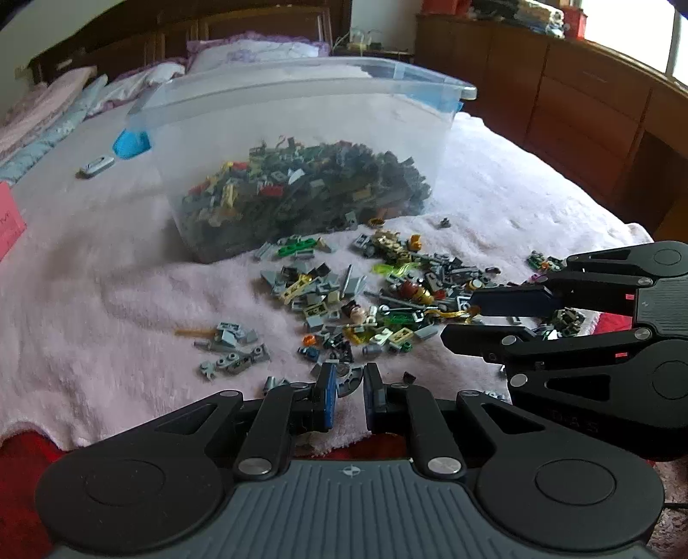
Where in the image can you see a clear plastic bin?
[301, 99]

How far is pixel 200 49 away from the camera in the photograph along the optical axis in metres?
1.201

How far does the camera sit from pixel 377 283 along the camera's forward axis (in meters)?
0.239

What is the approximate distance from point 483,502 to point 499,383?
0.506 feet

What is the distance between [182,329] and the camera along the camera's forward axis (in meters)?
0.201

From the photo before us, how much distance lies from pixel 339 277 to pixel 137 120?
0.592ft

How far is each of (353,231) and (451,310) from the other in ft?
0.367

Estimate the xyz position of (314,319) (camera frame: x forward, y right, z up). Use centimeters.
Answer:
(20.9, -2.4, -1.6)

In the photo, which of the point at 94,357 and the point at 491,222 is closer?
the point at 94,357

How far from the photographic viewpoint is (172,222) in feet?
0.941

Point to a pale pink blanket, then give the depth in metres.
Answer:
(108, 301), 0.211 metres

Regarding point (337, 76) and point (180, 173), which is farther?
point (337, 76)

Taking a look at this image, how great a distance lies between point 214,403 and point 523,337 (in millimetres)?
131

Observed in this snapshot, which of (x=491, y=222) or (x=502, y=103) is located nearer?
(x=491, y=222)

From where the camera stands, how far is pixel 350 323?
0.702ft

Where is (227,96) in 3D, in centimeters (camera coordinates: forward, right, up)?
(15.3, -7.4, 11.8)

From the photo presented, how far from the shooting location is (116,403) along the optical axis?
0.154 meters

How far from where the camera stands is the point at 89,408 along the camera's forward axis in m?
0.144

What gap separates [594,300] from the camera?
0.441 feet
